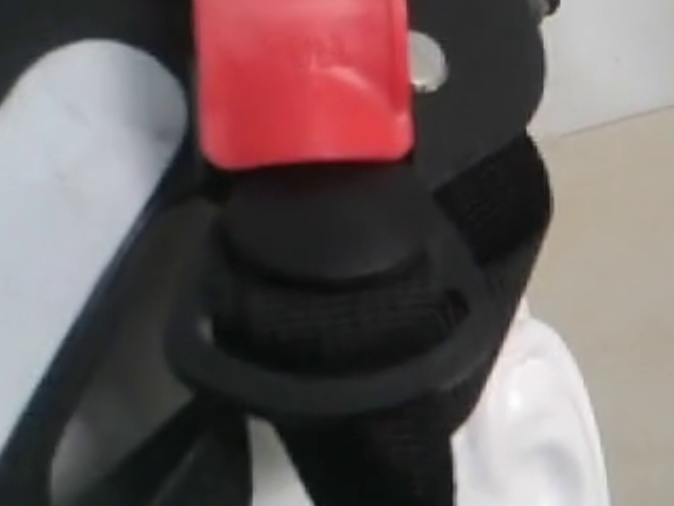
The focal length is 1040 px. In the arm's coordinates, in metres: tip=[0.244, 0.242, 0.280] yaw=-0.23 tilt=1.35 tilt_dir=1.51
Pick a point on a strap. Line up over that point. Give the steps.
Strap: at (369, 502)
Spot straight below the gripper: (484, 460)
Offset right in the picture ≈ -0.006 m
Offset up in the picture ≈ -0.011 m
Picture right, in the arm's axes = (cos(yaw), sin(yaw)) = (cos(-0.23), sin(-0.23)) = (0.974, -0.228)
Picture up, in the arm's axes = (-sin(yaw), cos(yaw)) = (0.228, 0.974)
Move = offset right × picture right + offset up × picture up = -0.006 × (0.974, -0.228) + (-0.011) × (0.228, 0.974) = (-0.008, -0.009) m
Target = tip + move = (0.244, 0.242) + (-0.008, -0.009) = (0.236, 0.233) m
Distance to move = √((-0.008)² + (-0.009)²) = 0.012 m
Lined up to begin with (within 0.02 m)? 0.012 < 0.02, so yes
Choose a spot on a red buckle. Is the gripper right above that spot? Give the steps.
Red buckle: at (293, 39)
Spot straight below the gripper: (484, 460)
Offset right in the picture ≈ 0.011 m, after correcting for the viewing angle (in raw pixels, the point is left of the landing spot)
Offset up in the picture ≈ 0.016 m
Picture right, in the arm's axes = (cos(yaw), sin(yaw)) = (cos(-0.23), sin(-0.23)) = (0.974, -0.228)
Picture up, in the arm's axes = (-sin(yaw), cos(yaw)) = (0.228, 0.974)
Move = offset right × picture right + offset up × picture up = 0.011 × (0.974, -0.228) + 0.016 × (0.228, 0.974) = (0.014, 0.013) m
Target = tip + move = (0.244, 0.242) + (0.014, 0.013) = (0.258, 0.255) m
Distance to move = √(0.014² + 0.013²) = 0.019 m
Lined up (within 0.02 m)? 0.019 < 0.02, so yes
